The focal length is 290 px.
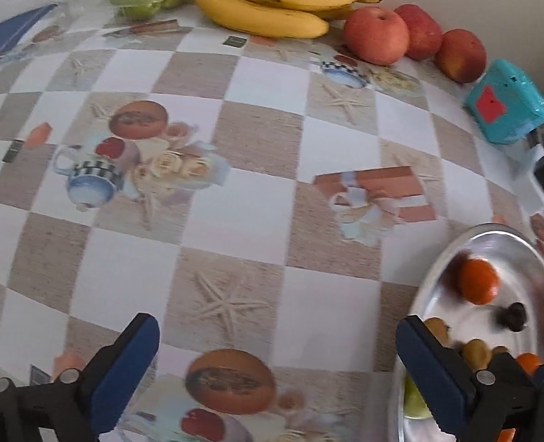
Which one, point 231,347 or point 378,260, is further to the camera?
point 378,260

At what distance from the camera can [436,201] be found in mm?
210

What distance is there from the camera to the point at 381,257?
0.186 m

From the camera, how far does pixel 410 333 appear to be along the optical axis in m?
0.092

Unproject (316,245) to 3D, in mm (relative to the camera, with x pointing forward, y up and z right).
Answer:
(183, -16, 29)

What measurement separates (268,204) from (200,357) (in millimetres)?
106

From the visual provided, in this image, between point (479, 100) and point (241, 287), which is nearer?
point (241, 287)

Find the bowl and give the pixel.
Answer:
(405, 430)

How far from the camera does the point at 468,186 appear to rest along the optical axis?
0.224 m

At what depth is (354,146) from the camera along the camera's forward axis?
217 mm

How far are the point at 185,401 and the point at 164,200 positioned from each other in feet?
0.419

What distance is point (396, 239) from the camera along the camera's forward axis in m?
0.192

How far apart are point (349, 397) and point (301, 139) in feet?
0.606

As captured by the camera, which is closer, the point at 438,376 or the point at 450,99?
the point at 438,376

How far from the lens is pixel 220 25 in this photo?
0.262 metres

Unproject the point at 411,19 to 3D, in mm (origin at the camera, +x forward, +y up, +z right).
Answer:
(252, 247, 168)

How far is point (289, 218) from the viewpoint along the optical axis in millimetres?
187

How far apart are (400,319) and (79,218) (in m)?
0.232

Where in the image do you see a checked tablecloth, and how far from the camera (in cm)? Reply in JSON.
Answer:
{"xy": [224, 165], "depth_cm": 19.5}
